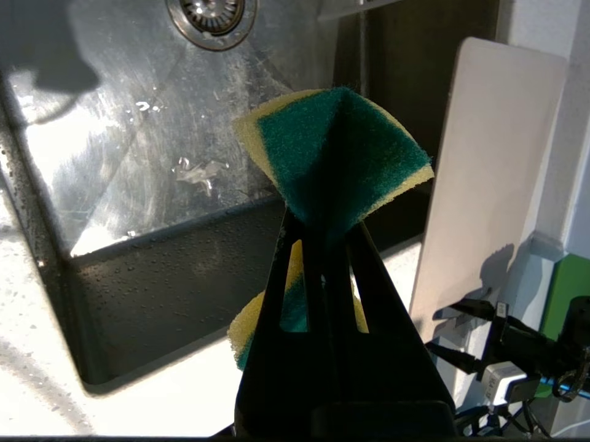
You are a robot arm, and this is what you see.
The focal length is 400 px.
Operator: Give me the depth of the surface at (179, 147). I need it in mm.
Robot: 491mm from the camera.
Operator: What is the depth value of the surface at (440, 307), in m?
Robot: Approximately 0.533m.
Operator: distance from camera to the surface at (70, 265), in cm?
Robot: About 42.7cm.
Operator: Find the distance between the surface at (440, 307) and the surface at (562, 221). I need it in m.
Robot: Approximately 0.252m.
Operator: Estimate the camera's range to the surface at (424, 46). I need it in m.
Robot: The surface at (424, 46) sits about 0.536m away.
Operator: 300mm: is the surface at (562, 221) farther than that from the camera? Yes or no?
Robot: Yes.
